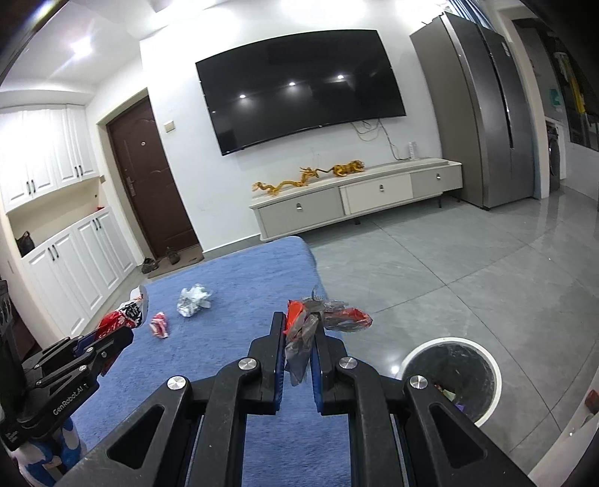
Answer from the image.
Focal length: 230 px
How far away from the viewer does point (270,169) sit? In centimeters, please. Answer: Approximately 170.9 cm
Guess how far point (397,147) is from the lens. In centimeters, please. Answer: Approximately 170.4 cm
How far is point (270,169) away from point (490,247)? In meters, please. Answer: Approximately 1.681 m
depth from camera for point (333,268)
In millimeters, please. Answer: Approximately 1355 mm
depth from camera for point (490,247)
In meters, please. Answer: Approximately 1.039 m
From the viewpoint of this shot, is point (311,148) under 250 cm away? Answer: Yes
